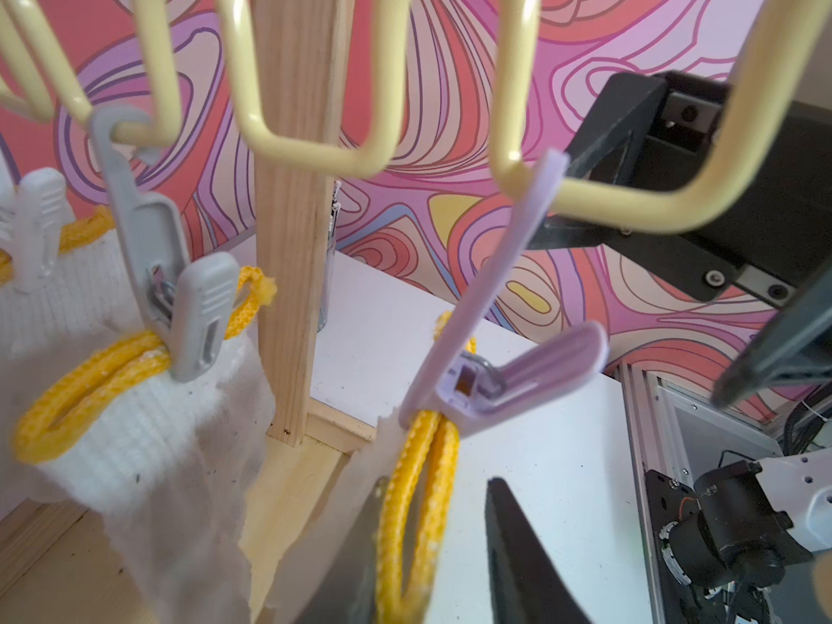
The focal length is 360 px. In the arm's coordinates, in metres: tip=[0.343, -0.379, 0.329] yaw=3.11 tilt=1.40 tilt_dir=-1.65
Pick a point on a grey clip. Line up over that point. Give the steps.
Grey clip: pixel (184, 293)
Where the gripper would land: (440, 499)
Gap right in the image ≈ -0.082 m
Gap up in the image ≈ 0.039 m
Image right, in the arm's axes = (cos(yaw), sin(yaw)) = (cos(3.11), sin(3.11)) = (-1.000, 0.032)
Image up, in the arm's axes = (-sin(yaw), cos(yaw)) = (-0.032, -1.000)
Move = gap right * image right + gap up * image up = -0.082 * (-1.000, 0.032) + 0.039 * (-0.032, -1.000) = (0.081, -0.042) m
Target = tip + move = (0.343, -0.379) + (0.081, -0.042) = (0.424, -0.421) m
Length of the move = sqrt(0.081^2 + (-0.042)^2) = 0.091 m
Lined up already (within 0.02 m)? 0.091 >= 0.02, so no
